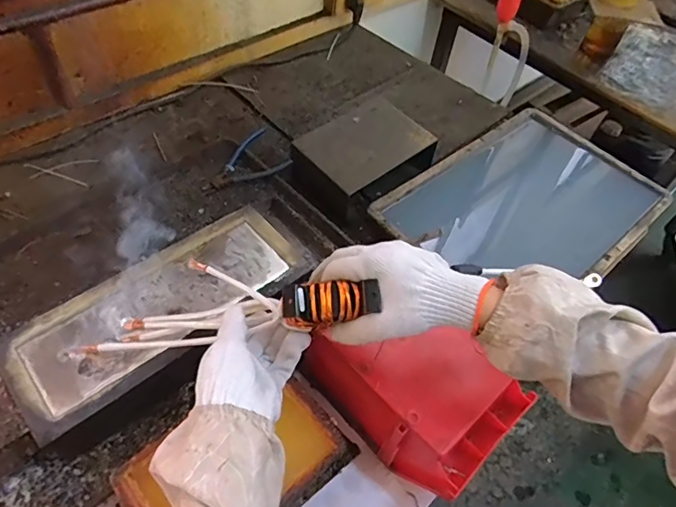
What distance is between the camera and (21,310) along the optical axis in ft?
2.052

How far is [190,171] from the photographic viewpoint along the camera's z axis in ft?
2.658

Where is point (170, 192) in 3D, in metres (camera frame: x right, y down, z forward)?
(-0.269, -0.098, 0.775)

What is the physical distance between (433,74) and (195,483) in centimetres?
97.6

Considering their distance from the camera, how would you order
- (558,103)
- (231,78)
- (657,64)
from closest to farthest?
(231,78) < (657,64) < (558,103)

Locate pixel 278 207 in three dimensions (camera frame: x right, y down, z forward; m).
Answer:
(-0.084, -0.065, 0.681)

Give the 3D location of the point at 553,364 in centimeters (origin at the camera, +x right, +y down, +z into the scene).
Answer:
(16.3, 8.4, 36.5)

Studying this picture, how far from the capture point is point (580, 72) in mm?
1166

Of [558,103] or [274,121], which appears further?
[558,103]

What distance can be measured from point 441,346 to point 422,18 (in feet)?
3.619

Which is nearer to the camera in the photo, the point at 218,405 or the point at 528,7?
the point at 218,405

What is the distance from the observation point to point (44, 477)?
0.513 m

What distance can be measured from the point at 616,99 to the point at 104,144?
1.088 m

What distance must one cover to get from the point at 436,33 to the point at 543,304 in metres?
1.236

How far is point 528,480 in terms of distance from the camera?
1.284 m

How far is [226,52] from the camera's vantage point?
101.1 cm

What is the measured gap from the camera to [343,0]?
3.557 ft

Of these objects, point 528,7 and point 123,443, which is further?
point 528,7

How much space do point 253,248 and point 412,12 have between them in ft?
3.130

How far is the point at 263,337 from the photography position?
479 millimetres

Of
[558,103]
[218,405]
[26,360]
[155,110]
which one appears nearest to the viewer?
[218,405]

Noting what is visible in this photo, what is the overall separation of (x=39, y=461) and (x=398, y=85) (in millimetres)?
899

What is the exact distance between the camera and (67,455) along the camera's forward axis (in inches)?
20.72
